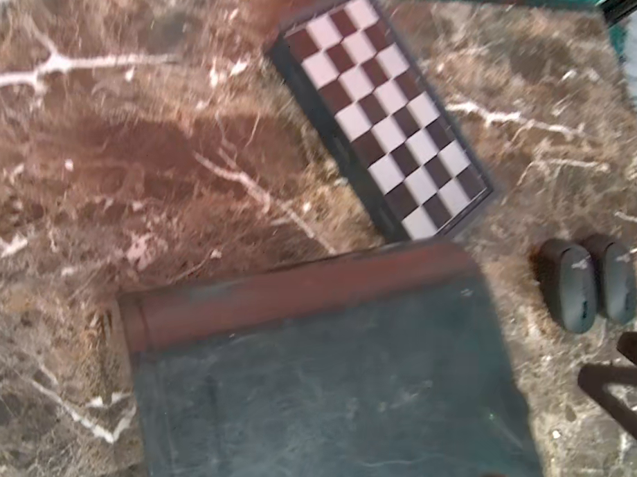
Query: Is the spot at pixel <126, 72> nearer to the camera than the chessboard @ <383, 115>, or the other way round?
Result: spot at pixel <126, 72>
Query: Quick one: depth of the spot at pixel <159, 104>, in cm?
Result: 39.5
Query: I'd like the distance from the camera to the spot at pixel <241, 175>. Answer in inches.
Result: 16.4
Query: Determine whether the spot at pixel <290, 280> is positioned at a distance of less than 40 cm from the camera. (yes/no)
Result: yes
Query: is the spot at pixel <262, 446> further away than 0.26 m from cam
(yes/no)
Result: no
